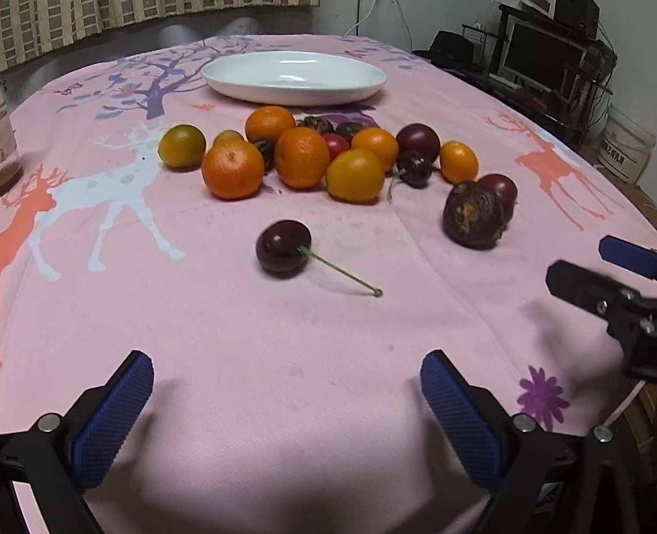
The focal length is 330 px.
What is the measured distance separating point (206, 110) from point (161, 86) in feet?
0.528

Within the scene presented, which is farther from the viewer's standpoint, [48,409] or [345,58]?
[345,58]

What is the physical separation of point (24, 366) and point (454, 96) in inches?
23.41

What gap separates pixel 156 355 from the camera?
0.130 meters

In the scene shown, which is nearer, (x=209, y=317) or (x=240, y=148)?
(x=209, y=317)

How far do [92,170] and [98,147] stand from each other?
5.5 cm

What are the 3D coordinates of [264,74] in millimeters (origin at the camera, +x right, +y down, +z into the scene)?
(-90, -298, 437)

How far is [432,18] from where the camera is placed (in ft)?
3.863

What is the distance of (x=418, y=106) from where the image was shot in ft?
1.304

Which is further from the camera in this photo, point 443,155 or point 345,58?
point 345,58

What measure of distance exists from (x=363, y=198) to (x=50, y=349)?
0.214 m

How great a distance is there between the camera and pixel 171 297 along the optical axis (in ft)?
0.508

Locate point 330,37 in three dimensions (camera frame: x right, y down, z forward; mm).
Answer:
(25, -620, 732)

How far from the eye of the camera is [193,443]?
0.104 meters

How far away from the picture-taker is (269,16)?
3.215ft

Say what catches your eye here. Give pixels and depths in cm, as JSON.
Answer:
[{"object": "upper-centre plate", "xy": [294, 94], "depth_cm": 31.4}, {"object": "pink cloth", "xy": [238, 391], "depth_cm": 12.3}, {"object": "centre-frame cherry", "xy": [284, 246], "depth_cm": 16.4}]

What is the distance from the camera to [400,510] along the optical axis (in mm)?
92

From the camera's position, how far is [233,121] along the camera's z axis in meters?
0.311
